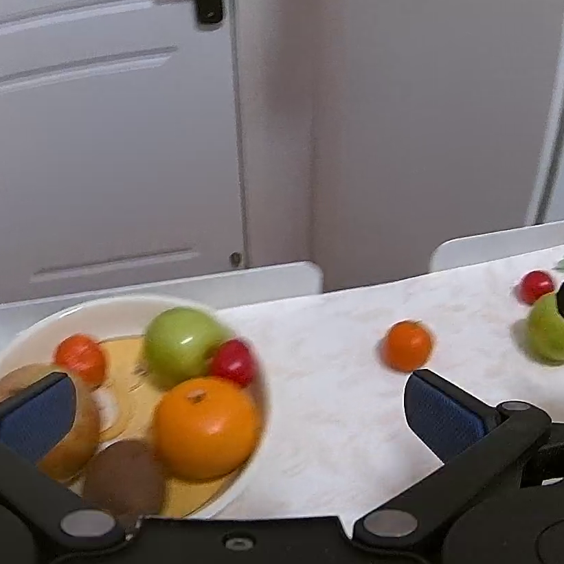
Is the small orange fruit @ <206, 424> more than 4.5 inches wide, edge to edge? Reply YES or NO.
=> NO
Distance, the small orange fruit @ <206, 424> to the green apple @ <554, 340>? No need to be exact.
=> About 10 inches
Which of the small red round fruit @ <534, 284> and the green apple @ <554, 340> is at the front, depth-wise?
=> The green apple
From the camera, how far is the small orange fruit @ <206, 424>? No need to be exact.
=> About 10 inches
